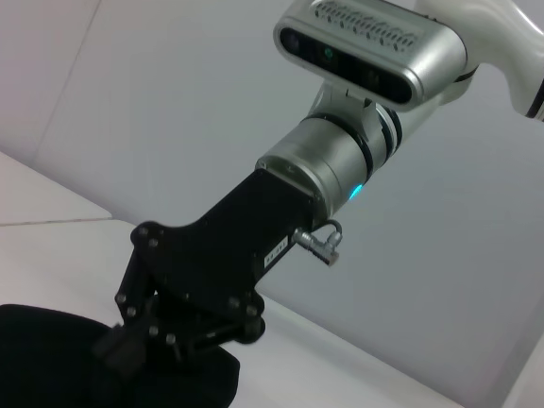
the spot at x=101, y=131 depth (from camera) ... 92.3 centimeters
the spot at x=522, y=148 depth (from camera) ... 80.0 centimeters
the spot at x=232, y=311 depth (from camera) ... 31.8 centimeters
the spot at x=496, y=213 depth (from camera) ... 80.9 centimeters
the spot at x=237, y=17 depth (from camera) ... 87.5 centimeters
